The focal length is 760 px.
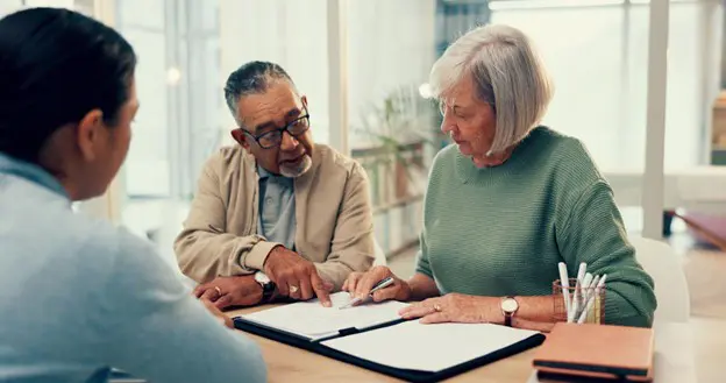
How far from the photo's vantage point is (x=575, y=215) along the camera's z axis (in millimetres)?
1664

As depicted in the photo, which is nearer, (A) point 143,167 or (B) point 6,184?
(B) point 6,184

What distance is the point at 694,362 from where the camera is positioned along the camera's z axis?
126 centimetres

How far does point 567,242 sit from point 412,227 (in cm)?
225

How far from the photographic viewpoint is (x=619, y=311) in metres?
1.49

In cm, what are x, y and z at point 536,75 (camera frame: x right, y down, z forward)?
(40, -27, 174)

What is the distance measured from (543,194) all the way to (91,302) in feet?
3.66

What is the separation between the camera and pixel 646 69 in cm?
334

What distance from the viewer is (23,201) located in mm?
934

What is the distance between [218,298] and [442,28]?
2403 millimetres

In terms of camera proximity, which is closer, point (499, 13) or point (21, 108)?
point (21, 108)

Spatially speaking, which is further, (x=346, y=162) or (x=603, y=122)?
(x=603, y=122)

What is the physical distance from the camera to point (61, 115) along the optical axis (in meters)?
0.95

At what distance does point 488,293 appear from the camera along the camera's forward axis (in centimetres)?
183

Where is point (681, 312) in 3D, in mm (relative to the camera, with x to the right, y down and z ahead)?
(759, 289, 1809)

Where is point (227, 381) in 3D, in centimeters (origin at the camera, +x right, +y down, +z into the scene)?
(-18, 26, 103)

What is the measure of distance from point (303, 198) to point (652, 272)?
93cm

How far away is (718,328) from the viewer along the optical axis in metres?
3.45

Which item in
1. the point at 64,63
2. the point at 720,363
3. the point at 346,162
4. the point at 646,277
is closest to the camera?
the point at 64,63

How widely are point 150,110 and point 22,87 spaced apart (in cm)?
342

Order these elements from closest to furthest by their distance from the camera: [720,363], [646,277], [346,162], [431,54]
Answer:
[646,277] < [346,162] < [720,363] < [431,54]

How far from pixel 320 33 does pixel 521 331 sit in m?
2.78

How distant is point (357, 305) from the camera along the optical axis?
1.62m
